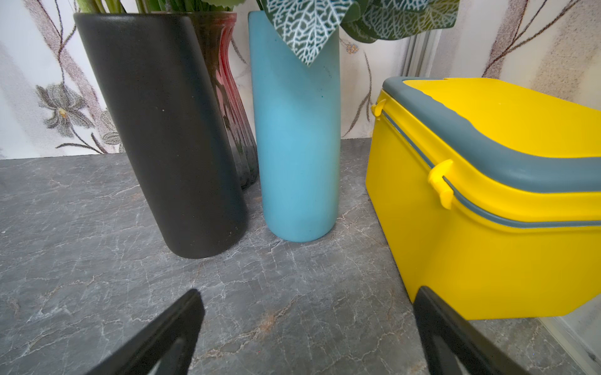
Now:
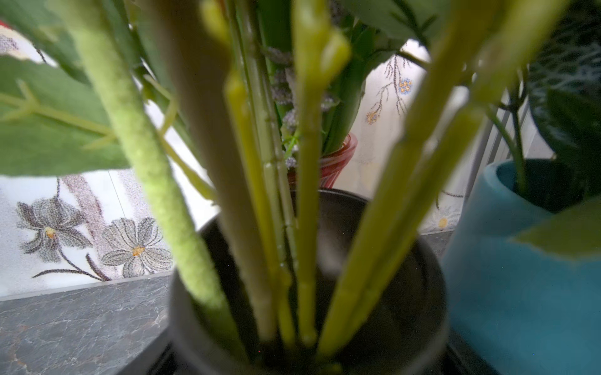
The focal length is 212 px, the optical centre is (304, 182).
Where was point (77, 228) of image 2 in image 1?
[81, 111]
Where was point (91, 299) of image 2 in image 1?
[98, 164]
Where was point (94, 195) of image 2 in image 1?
[90, 84]
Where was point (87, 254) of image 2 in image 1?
[92, 133]
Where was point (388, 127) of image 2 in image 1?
hidden
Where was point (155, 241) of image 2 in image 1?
hidden
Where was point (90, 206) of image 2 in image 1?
[88, 93]
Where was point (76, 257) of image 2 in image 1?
[84, 134]
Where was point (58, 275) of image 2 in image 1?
[73, 148]
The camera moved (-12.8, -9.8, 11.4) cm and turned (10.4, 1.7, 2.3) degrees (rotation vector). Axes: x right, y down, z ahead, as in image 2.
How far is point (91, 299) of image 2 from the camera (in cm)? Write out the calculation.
Same point in image 1: (98, 164)
Lens distortion: small, but non-square pixels can throw off triangulation
Depth by eye ≈ 30.6 cm
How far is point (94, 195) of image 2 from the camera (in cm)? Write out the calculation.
Same point in image 1: (90, 84)
Lens distortion: small, but non-square pixels can throw off triangulation
Depth by eye ≈ 29.6 cm
